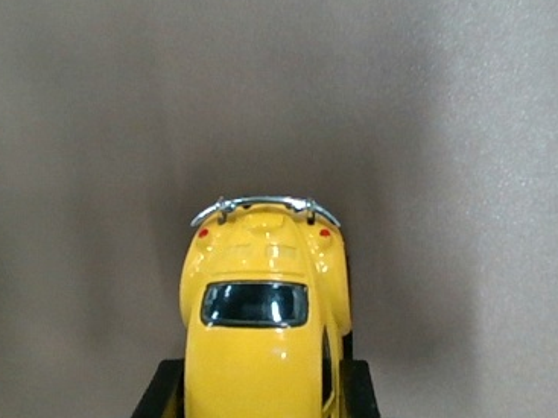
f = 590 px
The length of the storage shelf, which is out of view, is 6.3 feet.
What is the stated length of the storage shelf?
6.3 feet

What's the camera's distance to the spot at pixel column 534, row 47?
6.0in

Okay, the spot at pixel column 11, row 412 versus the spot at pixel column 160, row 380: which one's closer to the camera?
The spot at pixel column 160, row 380

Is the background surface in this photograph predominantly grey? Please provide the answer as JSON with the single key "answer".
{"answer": "yes"}

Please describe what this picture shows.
The picture shows a glossy yellow toy car with a silver bumper and a dark window, positioned between two black gripper fingers above a plain surface.

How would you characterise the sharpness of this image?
Slightly soft and grainy

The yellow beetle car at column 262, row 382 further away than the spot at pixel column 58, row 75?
Nope

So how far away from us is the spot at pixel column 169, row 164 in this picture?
6.8in

